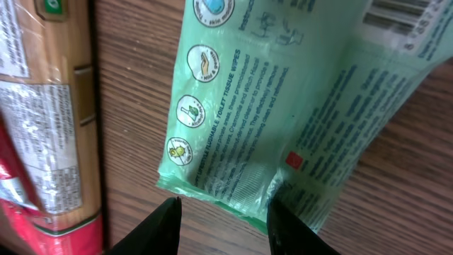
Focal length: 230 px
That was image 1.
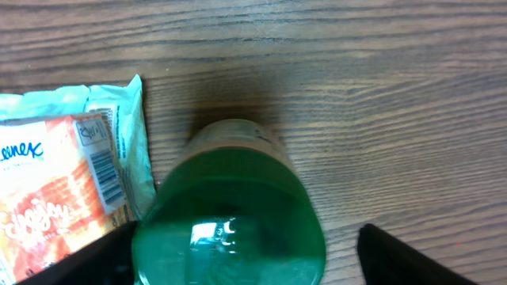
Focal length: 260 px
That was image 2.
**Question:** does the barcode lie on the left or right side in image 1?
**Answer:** right

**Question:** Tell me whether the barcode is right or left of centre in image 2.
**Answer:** left

